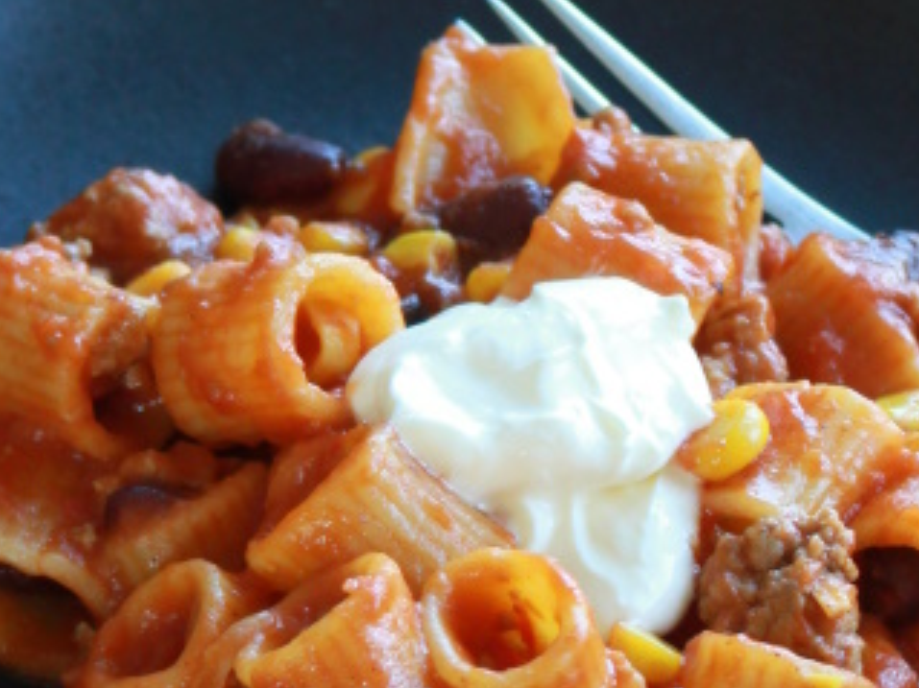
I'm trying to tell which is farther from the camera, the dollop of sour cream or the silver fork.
silver fork
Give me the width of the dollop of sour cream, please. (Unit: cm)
4.2
